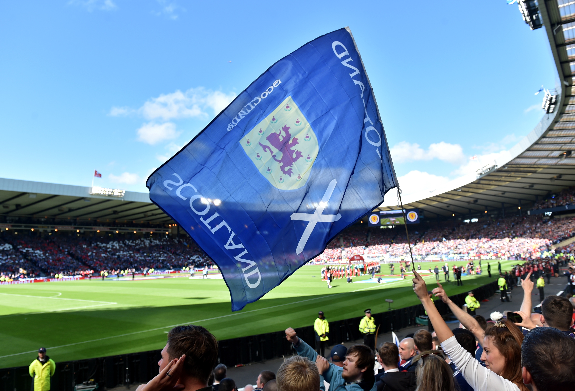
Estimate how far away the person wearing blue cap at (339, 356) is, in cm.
495.3
